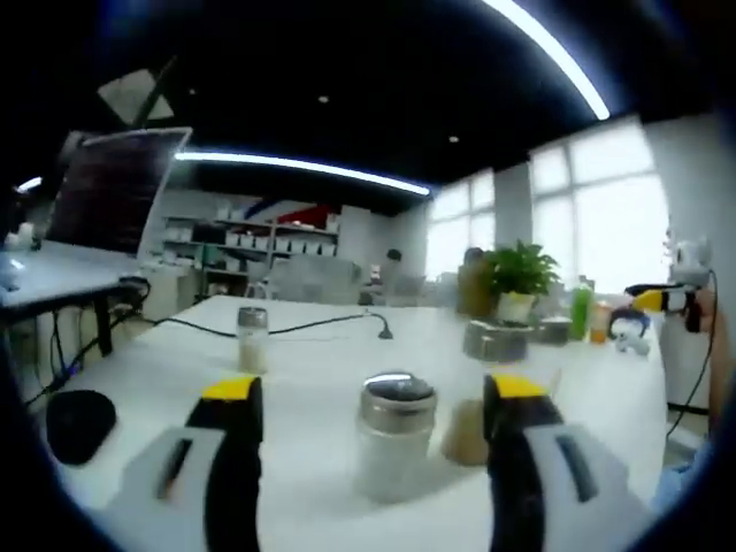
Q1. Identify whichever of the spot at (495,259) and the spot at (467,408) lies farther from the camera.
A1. the spot at (495,259)

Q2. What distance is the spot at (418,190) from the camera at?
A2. 4.008 m

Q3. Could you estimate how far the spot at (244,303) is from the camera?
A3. 0.841 m

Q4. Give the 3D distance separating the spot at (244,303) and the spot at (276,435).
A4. 0.801 m

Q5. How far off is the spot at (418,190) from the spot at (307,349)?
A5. 4.023 m

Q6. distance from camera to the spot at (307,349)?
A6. 0.424 m

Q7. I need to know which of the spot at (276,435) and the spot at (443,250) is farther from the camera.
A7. the spot at (443,250)

